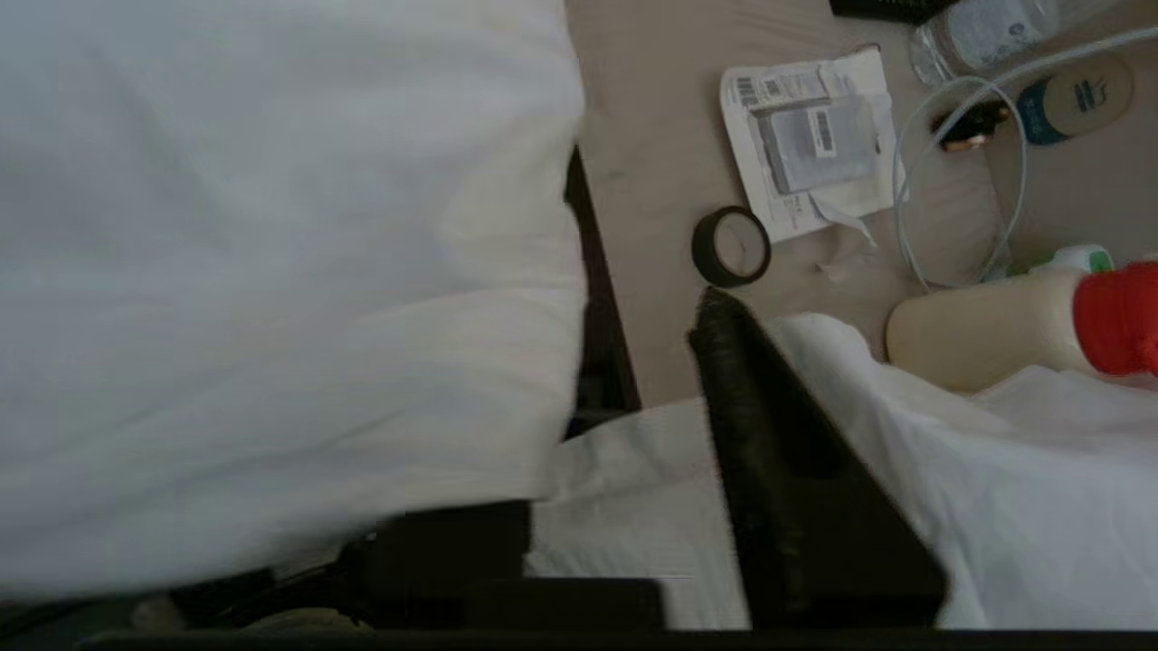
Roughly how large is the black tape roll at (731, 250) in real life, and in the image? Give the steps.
Physical span: about 5.3 cm
Endpoints: (713, 213), (748, 283)
Span in pixels = sqrt((748 - 713)^2 + (283 - 213)^2) = 78 px
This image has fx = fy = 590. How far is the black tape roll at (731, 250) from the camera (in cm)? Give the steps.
Depth = focal length * physical span / span in pixels = 590 * 5.3 / 78 = 40.1 cm
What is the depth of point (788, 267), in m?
0.434
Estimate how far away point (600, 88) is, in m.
0.386
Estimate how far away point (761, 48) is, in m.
0.456
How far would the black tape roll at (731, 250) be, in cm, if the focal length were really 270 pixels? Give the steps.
Depth = focal length * physical span / span in pixels = 270 * 5.3 / 78 = 18.3 cm
